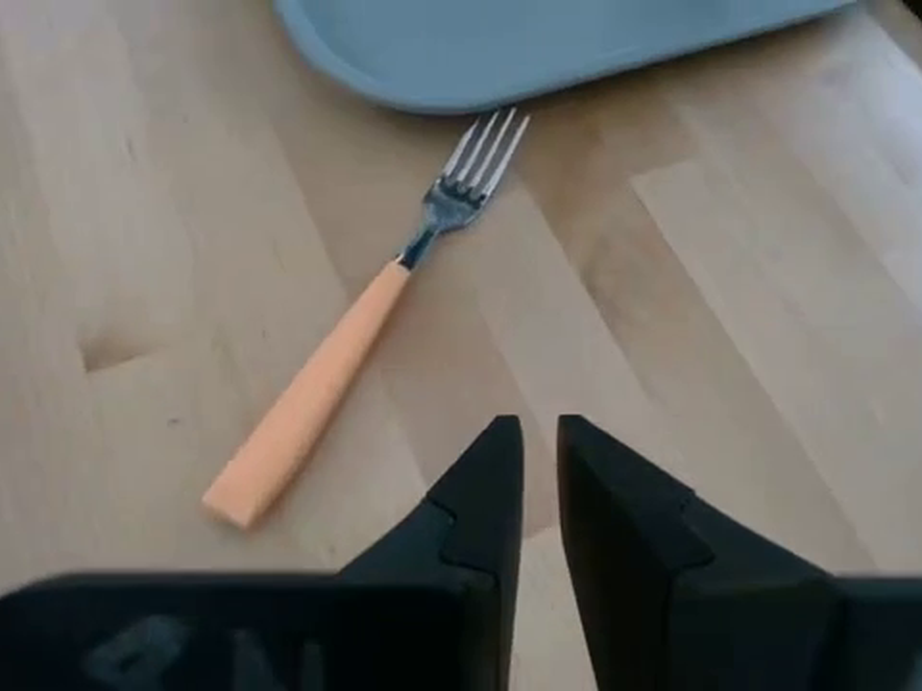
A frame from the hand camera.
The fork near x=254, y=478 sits 0.13 m from the gripper's fingertips.
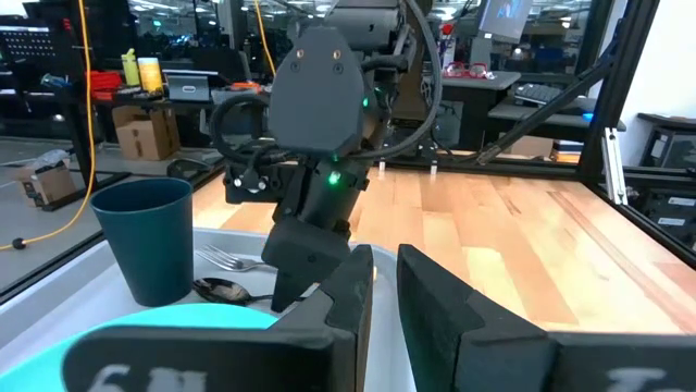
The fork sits 0.35 m from the gripper's fingertips.
